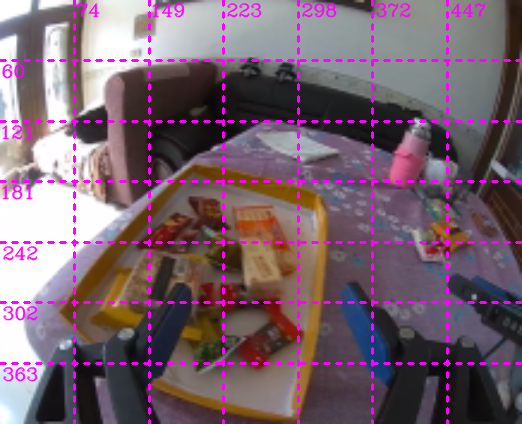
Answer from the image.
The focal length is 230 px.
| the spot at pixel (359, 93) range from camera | 152 centimeters |
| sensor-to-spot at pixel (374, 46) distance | 127 centimeters |
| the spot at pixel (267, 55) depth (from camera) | 157 centimeters |
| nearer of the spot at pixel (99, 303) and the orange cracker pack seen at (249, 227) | The spot at pixel (99, 303) |
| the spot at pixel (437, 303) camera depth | 26 centimeters |
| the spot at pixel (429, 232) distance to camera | 37 centimeters |
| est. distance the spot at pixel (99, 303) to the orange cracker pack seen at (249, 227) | 21 centimeters |
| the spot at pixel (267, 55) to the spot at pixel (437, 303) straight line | 193 centimeters |
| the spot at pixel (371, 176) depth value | 56 centimeters |
